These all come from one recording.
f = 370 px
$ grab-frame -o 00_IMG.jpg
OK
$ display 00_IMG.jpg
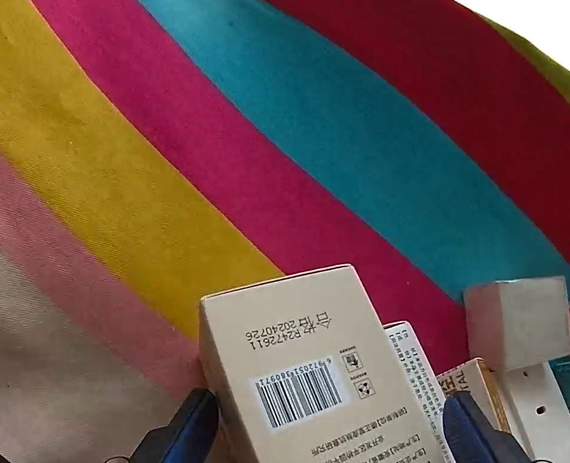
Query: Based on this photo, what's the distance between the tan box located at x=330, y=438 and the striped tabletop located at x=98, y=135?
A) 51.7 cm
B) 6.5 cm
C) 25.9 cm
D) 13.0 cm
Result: D)
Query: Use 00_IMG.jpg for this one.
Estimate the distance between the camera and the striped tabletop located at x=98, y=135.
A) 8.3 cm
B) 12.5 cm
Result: B)
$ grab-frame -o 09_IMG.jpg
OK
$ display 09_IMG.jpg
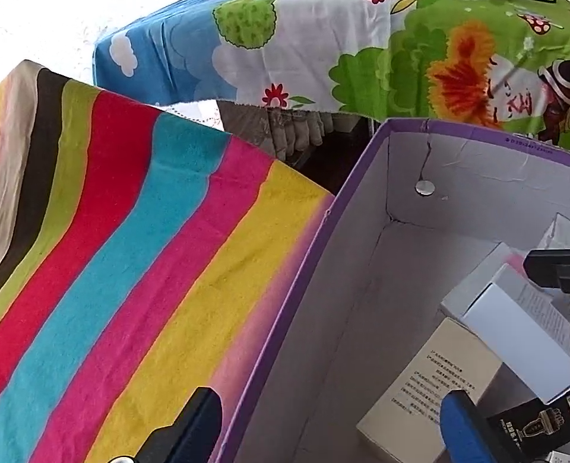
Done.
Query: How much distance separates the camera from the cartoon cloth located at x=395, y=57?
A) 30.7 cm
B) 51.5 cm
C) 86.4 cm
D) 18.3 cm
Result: A)
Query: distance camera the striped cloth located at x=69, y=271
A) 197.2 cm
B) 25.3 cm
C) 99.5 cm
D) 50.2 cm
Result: B)
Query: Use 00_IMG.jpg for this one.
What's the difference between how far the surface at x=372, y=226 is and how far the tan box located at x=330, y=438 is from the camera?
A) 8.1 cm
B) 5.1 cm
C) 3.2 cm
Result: A)
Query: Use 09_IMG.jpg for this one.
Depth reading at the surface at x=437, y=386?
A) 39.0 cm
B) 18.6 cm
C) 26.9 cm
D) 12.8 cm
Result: B)
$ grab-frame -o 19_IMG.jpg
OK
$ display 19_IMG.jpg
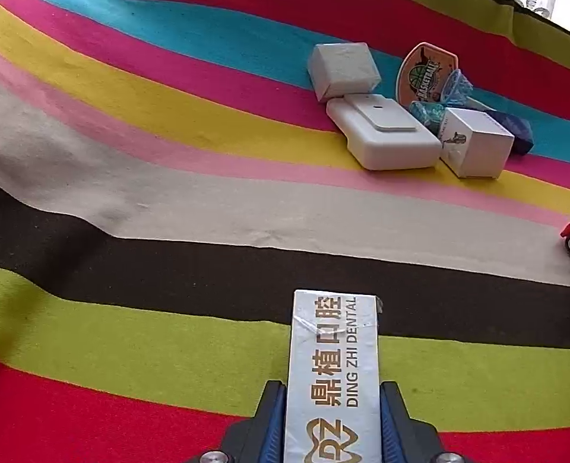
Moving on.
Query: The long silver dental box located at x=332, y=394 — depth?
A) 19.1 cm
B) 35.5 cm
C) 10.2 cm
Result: C)
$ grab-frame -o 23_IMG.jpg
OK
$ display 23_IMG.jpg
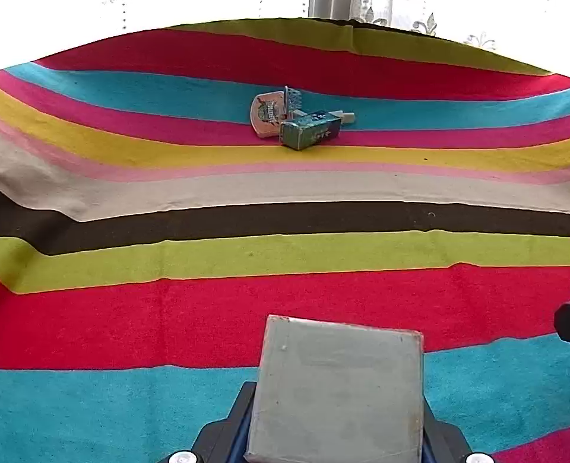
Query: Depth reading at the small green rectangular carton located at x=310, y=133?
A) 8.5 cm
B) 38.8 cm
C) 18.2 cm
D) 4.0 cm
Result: B)
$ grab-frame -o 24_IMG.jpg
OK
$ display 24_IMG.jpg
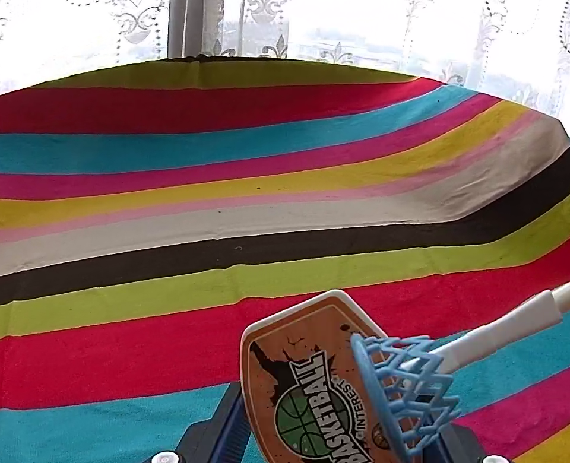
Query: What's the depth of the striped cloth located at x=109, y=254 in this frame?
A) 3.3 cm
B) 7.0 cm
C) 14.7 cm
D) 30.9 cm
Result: D)
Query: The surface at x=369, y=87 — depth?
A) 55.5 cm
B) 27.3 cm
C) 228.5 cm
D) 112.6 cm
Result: A)
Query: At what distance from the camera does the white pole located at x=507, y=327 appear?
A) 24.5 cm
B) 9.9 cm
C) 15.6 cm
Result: B)
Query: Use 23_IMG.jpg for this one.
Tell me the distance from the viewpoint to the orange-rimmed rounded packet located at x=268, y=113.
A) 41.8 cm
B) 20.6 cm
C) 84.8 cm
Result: A)
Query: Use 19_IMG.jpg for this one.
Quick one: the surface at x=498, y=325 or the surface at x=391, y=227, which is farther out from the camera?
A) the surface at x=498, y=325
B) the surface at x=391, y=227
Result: B)
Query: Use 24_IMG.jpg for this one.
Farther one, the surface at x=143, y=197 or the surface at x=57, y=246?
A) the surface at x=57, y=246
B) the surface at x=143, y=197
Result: B)
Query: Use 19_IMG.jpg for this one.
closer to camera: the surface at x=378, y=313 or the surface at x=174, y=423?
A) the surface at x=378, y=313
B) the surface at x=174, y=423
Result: B)
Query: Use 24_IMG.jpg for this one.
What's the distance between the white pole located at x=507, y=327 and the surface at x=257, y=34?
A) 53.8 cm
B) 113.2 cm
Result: A)
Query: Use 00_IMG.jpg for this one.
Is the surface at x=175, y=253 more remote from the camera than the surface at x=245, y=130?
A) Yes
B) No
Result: B)
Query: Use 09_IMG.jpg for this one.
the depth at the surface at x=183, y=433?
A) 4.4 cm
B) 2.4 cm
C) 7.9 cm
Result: C)
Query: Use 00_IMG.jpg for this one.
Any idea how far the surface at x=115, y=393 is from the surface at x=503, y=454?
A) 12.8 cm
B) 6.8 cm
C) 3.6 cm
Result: A)
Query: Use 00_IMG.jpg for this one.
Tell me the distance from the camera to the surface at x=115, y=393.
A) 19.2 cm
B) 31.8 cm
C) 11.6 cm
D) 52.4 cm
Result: C)
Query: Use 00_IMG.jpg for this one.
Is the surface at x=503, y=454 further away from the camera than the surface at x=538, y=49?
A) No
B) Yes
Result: A)
